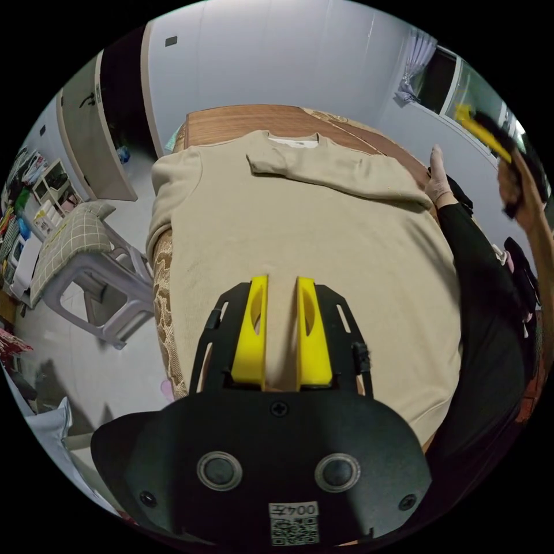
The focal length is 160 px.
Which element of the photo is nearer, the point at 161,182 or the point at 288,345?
the point at 288,345

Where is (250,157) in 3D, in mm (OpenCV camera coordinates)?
(-66, -279, 300)

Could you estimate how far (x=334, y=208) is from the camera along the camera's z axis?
27.7cm

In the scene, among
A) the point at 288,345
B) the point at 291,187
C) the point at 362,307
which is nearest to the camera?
the point at 288,345

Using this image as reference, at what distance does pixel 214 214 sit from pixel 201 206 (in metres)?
0.03

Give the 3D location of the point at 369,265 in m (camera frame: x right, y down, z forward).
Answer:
(0.142, -0.027, 0.233)

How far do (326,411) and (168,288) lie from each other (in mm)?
224

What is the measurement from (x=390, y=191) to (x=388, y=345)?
384 mm

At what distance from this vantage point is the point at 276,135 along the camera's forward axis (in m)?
0.45

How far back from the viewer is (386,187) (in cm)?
34.0

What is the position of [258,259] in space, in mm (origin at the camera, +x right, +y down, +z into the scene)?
(-27, -29, 205)

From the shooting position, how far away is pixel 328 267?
0.22 metres

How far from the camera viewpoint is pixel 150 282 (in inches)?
25.28

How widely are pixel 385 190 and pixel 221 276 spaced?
43.8 centimetres

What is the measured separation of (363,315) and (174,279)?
0.789 ft

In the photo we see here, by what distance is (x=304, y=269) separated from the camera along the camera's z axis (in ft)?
0.69

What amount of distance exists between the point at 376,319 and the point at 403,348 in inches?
2.61

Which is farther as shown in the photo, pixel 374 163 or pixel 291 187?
pixel 374 163

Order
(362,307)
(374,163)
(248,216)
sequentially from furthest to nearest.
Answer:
(374,163) > (248,216) > (362,307)

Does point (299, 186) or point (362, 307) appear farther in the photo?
point (299, 186)

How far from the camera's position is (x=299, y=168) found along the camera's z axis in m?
0.30

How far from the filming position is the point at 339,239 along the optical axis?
0.24m

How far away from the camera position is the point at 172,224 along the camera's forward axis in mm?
199
